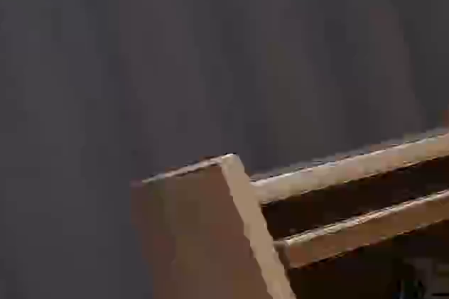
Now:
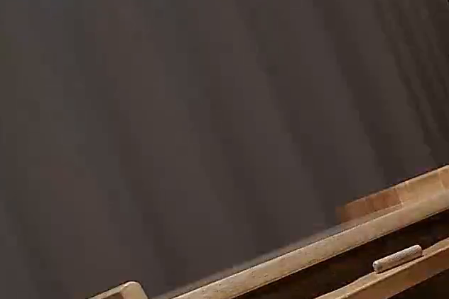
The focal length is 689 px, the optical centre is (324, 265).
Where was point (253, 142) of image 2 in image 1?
[360, 29]
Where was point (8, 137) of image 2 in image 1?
out of view
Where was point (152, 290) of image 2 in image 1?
[251, 166]
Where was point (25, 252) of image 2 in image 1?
[118, 115]
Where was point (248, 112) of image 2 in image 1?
out of view
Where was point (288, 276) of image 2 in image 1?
[393, 171]
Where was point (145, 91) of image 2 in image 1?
out of view
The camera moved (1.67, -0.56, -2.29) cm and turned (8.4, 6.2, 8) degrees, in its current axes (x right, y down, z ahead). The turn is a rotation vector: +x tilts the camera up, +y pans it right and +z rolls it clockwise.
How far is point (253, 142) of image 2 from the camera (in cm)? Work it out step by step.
In image 1: (360, 29)
Lens distortion: small
With the camera's turn undone = (360, 29) rotated by (-8.4, -6.2, -8) degrees = (260, 139)
Disparity in x = 260 - 253 = 7 px, too small to triangulate
Estimated depth ≈ 147.3 cm
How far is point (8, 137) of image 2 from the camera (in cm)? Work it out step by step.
In image 1: out of view, so can't triangulate
Estimated depth ≈ 121.5 cm
